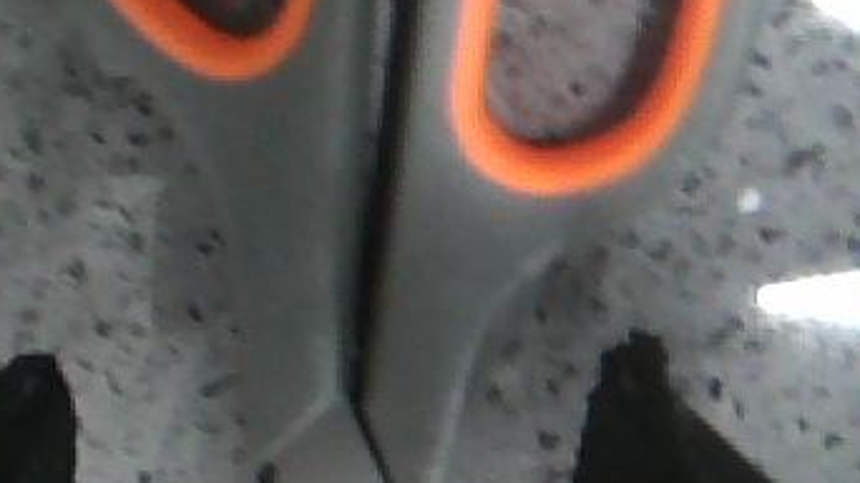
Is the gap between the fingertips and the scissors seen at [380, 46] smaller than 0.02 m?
no
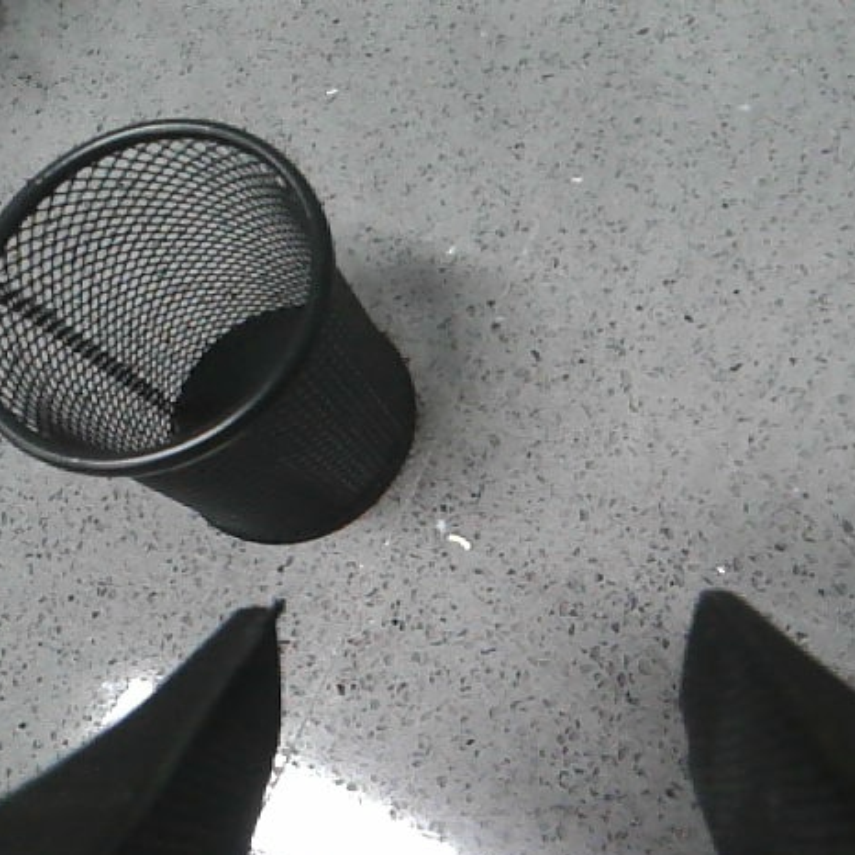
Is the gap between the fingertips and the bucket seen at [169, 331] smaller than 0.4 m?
yes
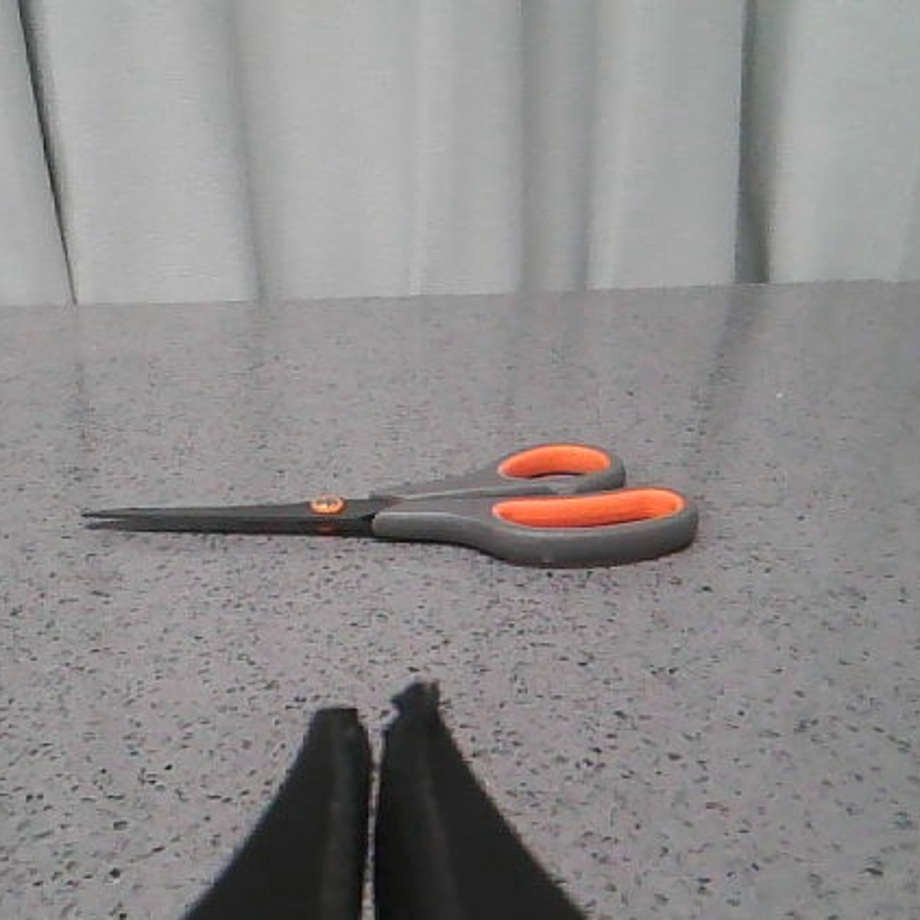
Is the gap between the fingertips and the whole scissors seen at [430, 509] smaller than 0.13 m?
no
